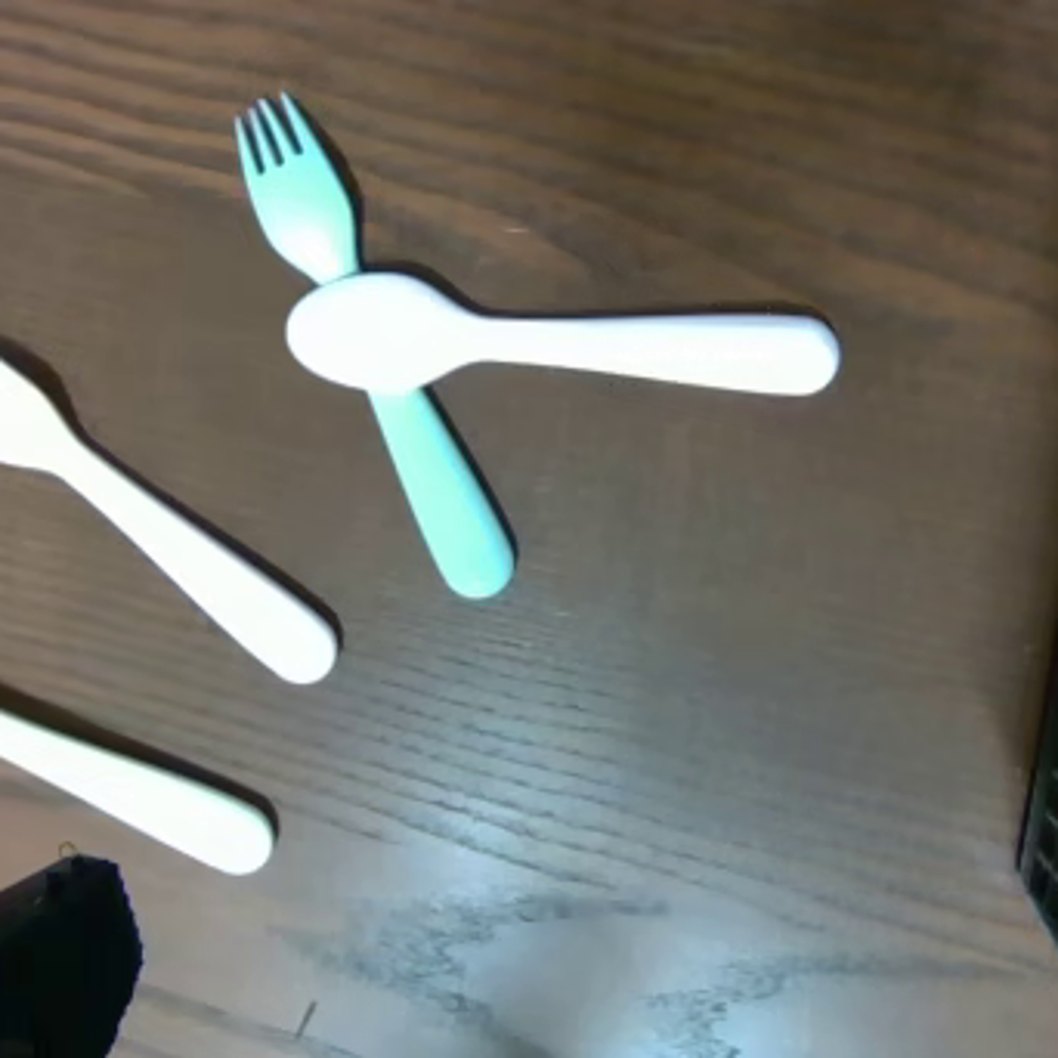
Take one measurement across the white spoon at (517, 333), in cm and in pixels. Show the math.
Physical span: about 15.8 cm
Endpoints: (289, 331), (833, 336)
Span in pixels = sqrt((833 - 289)^2 + (336 - 331)^2) = 544 px
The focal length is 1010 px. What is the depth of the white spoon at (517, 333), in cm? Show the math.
Distance = focal length * physical span / span in pixels = 1010 * 15.8 / 544 = 29.3 cm
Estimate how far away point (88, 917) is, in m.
0.092
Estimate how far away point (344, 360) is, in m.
0.294
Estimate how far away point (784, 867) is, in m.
0.306
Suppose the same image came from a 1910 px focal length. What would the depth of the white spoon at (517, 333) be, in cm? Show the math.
Distance = focal length * physical span / span in pixels = 1910 * 15.8 / 544 = 55.5 cm
